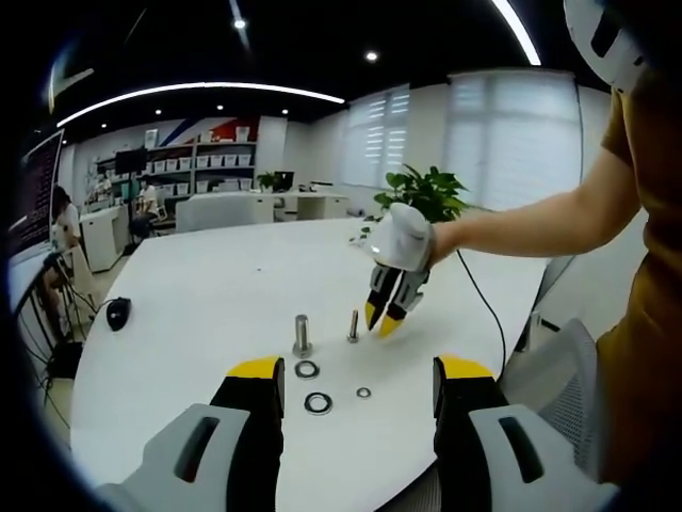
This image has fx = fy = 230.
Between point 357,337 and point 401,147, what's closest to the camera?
Point 357,337
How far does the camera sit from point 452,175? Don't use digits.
Thirty-three inches
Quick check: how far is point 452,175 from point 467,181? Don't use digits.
Sixty-six inches
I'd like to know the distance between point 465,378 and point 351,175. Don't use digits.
One hundred fifty-nine inches
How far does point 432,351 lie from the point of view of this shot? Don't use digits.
Fourteen inches
